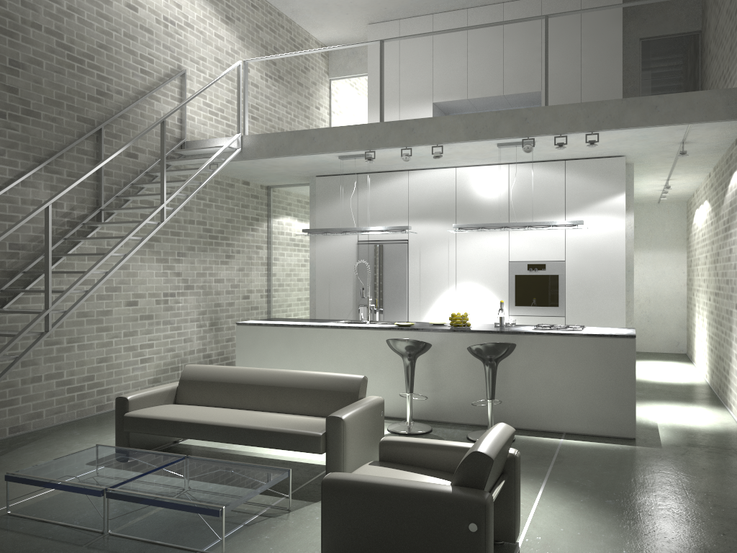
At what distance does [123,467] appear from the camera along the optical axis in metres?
4.23

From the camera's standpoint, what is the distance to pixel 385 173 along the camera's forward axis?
29.2 feet

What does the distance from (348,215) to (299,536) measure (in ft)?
19.3

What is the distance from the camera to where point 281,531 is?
12.5ft

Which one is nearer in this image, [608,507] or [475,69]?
[608,507]

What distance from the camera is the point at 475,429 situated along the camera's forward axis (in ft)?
20.9

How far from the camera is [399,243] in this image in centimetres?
880

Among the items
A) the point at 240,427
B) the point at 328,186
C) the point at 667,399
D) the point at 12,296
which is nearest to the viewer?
the point at 240,427

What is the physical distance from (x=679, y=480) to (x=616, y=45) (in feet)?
23.8

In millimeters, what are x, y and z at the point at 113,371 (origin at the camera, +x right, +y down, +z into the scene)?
(-2907, 1086, 7272)

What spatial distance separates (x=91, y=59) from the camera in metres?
6.98

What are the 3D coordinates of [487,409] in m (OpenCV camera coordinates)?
(1.21, 1.35, 6.47)

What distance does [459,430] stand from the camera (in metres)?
6.31

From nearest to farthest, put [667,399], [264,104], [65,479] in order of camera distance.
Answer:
1. [65,479]
2. [667,399]
3. [264,104]

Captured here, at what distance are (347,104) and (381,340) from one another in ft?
22.5

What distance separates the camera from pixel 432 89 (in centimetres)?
1087

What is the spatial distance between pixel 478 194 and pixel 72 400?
214 inches

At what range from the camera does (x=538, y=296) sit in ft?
26.7

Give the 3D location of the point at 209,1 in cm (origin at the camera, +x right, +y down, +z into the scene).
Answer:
(-222, -385, 895)

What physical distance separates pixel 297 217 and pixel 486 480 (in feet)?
25.0

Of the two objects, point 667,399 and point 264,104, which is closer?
point 667,399

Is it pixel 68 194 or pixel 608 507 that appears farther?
pixel 68 194

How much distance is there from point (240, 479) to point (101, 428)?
3062 millimetres
